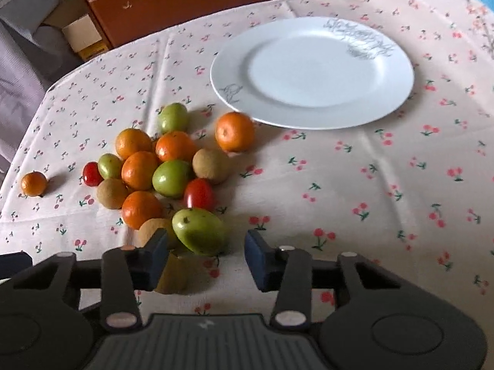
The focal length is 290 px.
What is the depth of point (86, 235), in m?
0.23
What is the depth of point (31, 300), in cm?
5.6
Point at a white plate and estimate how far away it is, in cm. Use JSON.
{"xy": [311, 73], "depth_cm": 26.0}
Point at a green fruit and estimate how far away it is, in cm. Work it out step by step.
Location: (197, 228)
Edges: (176, 212), (223, 247)
Size in the image = sqrt((223 - 176)^2 + (247 - 212)^2) = 59 px
True size: about 3.6 cm
Depth = focal length * true size / size in the image = 290 * 3.6 / 59 = 17.7 cm
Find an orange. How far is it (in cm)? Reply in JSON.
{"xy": [141, 207], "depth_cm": 20.4}
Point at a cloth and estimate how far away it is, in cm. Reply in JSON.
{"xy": [416, 189], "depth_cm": 15.9}
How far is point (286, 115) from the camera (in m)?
0.23
